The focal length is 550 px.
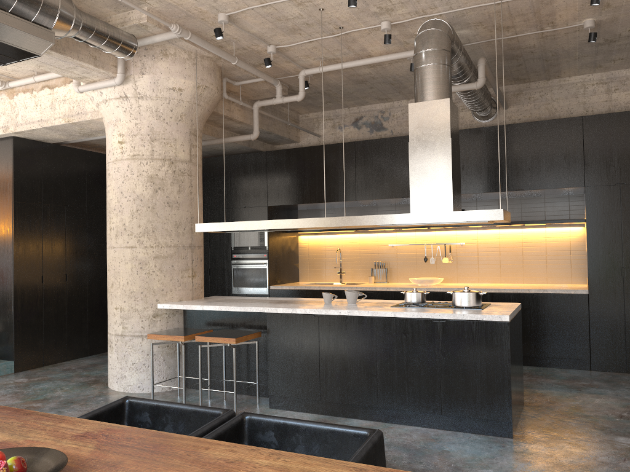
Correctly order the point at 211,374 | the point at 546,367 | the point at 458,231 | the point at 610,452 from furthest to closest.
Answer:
the point at 458,231
the point at 546,367
the point at 211,374
the point at 610,452

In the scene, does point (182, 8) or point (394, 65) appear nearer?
point (182, 8)

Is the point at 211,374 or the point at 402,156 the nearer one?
the point at 211,374

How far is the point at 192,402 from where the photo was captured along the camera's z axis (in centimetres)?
538

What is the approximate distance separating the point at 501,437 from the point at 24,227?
6177 millimetres

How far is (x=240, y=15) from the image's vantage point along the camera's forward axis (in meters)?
5.34

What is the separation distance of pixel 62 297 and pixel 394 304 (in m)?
4.87

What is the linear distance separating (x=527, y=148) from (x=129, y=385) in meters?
5.42

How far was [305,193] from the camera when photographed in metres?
8.08

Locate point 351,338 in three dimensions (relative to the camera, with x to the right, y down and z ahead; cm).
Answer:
(32, 90, 478)

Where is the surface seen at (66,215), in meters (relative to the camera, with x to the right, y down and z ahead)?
(-3.49, -0.29, 7.66)

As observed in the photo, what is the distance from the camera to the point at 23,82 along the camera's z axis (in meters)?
6.51

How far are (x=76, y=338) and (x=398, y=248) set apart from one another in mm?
4919

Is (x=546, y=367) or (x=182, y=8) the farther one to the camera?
(x=546, y=367)

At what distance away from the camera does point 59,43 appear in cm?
497

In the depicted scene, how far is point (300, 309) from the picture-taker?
16.4 ft

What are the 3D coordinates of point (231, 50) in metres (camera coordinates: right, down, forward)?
(-0.95, -2.13, 6.25)

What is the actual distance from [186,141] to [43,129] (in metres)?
1.95

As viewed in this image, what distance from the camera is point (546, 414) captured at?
479cm

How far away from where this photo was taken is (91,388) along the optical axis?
19.9 feet

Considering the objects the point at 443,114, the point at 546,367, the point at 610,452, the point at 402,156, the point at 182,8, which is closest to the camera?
the point at 610,452

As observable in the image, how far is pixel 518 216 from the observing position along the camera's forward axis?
7738 millimetres

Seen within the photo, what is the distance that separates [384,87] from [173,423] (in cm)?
620
